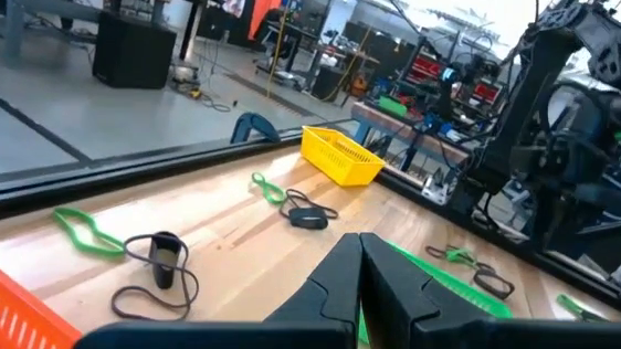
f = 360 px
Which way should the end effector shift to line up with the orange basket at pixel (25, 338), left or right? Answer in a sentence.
To center on the orange basket at pixel (25, 338), the arm must translate left.

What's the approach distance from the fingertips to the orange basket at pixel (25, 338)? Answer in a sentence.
The along-axis distance from the fingertips to the orange basket at pixel (25, 338) works out to 4.6 centimeters.

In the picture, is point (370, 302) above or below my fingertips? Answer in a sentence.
In the picture, point (370, 302) is below the fingertips.

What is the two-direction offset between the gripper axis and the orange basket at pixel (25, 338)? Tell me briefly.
You'd move 16.5 centimeters to the left and 7.8 centimeters down.

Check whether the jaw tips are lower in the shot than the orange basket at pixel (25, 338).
No.

